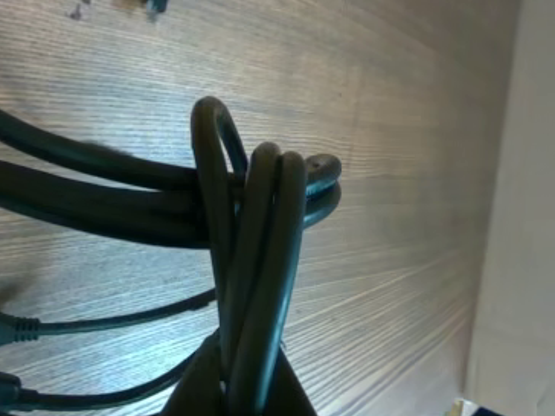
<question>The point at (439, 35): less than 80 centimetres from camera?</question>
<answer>yep</answer>
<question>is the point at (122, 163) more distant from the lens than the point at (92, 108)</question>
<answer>nope</answer>
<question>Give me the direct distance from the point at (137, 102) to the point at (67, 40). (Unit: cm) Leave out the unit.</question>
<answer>4.9</answer>
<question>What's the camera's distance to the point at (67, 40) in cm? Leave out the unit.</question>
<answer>22.2</answer>
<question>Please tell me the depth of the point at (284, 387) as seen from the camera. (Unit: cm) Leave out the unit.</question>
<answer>7.3</answer>
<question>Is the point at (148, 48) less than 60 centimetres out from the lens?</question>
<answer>yep</answer>
